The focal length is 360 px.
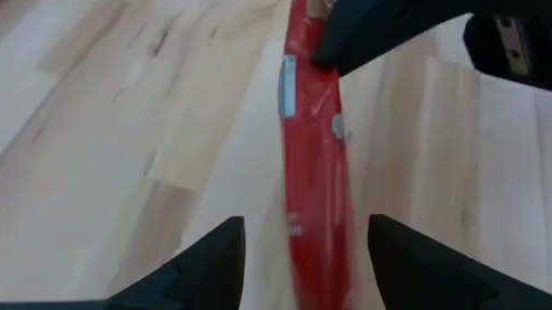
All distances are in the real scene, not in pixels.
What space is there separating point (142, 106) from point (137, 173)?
0.056 m

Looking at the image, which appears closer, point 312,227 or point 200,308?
point 200,308

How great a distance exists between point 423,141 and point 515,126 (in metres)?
0.082

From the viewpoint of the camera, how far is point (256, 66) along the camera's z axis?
28.9 cm

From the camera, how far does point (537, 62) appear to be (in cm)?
17.2

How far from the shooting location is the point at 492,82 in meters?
0.305

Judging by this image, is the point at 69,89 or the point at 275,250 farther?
the point at 69,89

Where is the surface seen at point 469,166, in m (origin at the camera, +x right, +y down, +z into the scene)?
(0.139, 0.008, 0.257)

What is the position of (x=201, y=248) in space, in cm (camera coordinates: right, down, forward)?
(-1.7, 2.1, 8.0)

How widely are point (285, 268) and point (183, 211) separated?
0.071 metres

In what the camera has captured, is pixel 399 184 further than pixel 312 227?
Yes

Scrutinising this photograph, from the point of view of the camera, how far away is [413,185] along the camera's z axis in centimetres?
24.4

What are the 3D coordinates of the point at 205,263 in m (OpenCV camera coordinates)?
(-0.014, 0.022, 0.072)

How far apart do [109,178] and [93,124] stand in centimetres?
4.6

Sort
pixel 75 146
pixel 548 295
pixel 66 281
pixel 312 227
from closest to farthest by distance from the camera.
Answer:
pixel 548 295
pixel 312 227
pixel 66 281
pixel 75 146

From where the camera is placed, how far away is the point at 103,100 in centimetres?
25.8

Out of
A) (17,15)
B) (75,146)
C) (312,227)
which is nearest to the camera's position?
(312,227)

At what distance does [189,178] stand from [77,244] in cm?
7.5

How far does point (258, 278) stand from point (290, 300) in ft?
0.071

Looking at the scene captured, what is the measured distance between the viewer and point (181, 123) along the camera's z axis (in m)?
0.254

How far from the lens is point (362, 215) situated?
9.02 inches

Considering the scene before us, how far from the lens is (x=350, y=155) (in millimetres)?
253

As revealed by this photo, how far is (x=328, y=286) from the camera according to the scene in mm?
111
